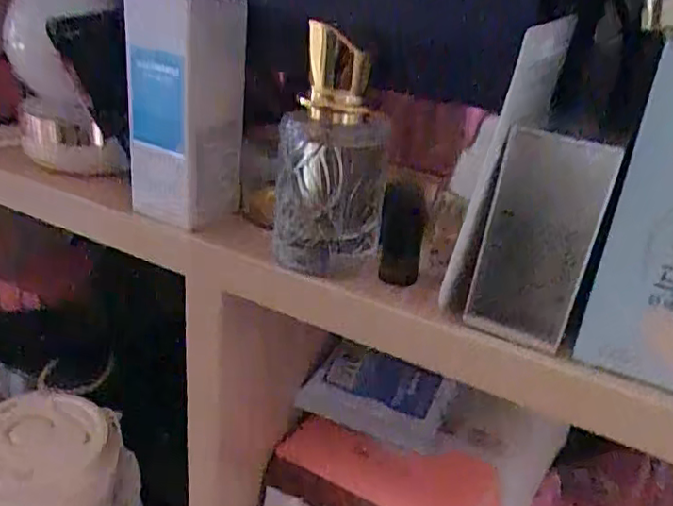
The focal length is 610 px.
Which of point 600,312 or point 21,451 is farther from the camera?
point 21,451

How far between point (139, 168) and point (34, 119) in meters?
0.08

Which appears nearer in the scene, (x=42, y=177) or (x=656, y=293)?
(x=656, y=293)

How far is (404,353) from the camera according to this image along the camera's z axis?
0.746 feet

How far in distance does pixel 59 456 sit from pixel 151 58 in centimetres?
23.4

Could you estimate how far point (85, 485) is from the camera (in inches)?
13.27

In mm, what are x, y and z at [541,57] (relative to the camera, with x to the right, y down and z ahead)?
(63, -60, 188)

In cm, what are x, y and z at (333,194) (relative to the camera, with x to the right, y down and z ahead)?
(-0.1, -2.2, 23.2)

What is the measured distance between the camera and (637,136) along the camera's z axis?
0.571 feet

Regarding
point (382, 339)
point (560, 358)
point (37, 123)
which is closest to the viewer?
point (560, 358)

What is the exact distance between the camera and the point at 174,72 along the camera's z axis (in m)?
0.24

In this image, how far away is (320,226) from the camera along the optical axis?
241 millimetres

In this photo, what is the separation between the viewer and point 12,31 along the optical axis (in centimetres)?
29.5

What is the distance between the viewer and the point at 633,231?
183 millimetres

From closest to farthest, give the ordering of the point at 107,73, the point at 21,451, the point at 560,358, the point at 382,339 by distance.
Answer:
1. the point at 560,358
2. the point at 382,339
3. the point at 107,73
4. the point at 21,451

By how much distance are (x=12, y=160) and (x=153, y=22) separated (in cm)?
11.1

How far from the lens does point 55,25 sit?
26.8 cm

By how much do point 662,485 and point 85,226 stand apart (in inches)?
16.51

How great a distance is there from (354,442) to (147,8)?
0.25m

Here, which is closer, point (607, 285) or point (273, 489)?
point (607, 285)

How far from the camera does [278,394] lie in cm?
36.6

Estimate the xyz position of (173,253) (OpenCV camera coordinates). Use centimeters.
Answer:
(-7.0, 0.0, 26.6)

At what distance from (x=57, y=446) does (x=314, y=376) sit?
155mm
